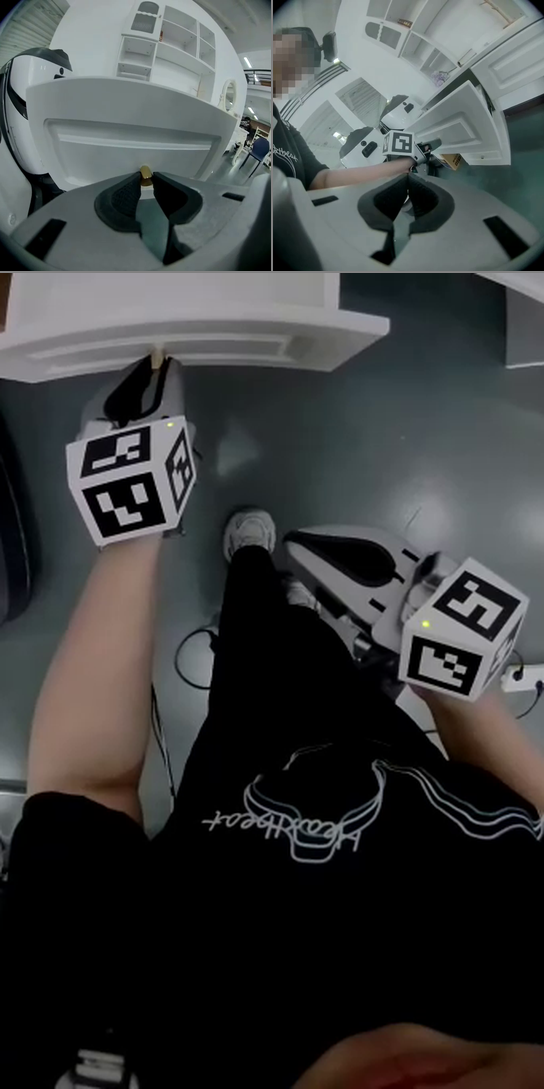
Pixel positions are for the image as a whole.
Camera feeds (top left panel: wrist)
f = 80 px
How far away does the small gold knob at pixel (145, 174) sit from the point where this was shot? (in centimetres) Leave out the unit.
10.1

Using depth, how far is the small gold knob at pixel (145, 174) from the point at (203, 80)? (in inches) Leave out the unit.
46.3

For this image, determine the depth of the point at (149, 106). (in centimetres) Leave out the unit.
8.6

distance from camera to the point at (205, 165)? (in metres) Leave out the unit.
0.127

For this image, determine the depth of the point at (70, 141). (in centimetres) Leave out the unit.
10.1

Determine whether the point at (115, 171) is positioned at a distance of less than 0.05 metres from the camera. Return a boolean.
false

